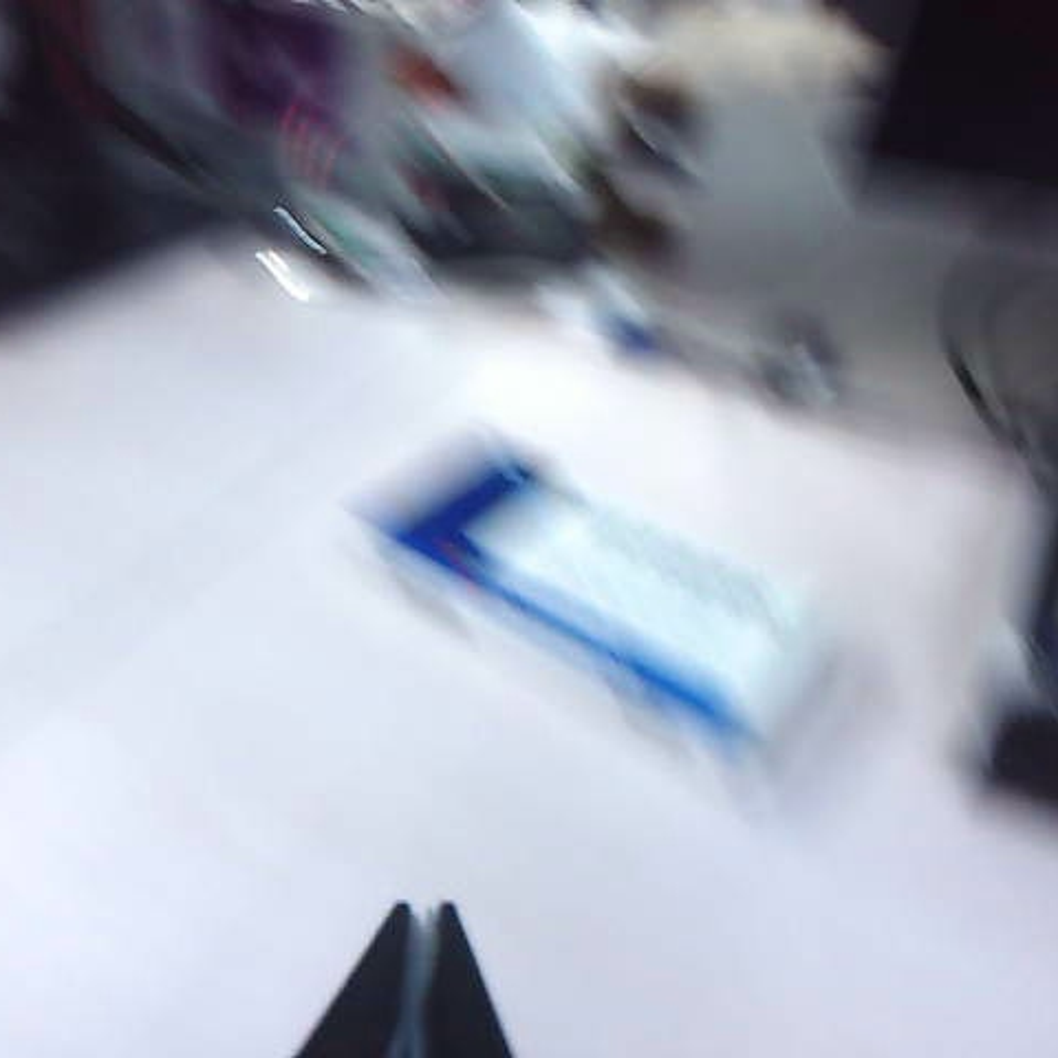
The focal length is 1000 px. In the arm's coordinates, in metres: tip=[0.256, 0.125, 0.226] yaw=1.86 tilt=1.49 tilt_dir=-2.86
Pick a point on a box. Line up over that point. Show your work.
Box: pixel (591, 583)
Going straight down, the gripper lands: below the image
Gap right in the image: about 0.042 m
Gap up in the image: about 0.262 m
Image right, in the arm's axes = (cos(yaw), sin(yaw)) = (cos(1.86), sin(1.86)) = (-0.285, 0.958)
Image up, in the arm's axes = (-sin(yaw), cos(yaw)) = (-0.958, -0.285)
Move = gap right * image right + gap up * image up = 0.042 * (-0.285, 0.958) + 0.262 * (-0.958, -0.285) = (-0.263, -0.034) m
New position = tip + move = (0.256, 0.125) + (-0.263, -0.034) = (-0.007, 0.091) m
Length of the move = sqrt((-0.263)^2 + (-0.034)^2) = 0.265 m
Lined up before moving (within 0.02 m)? 0.265 >= 0.02, so no
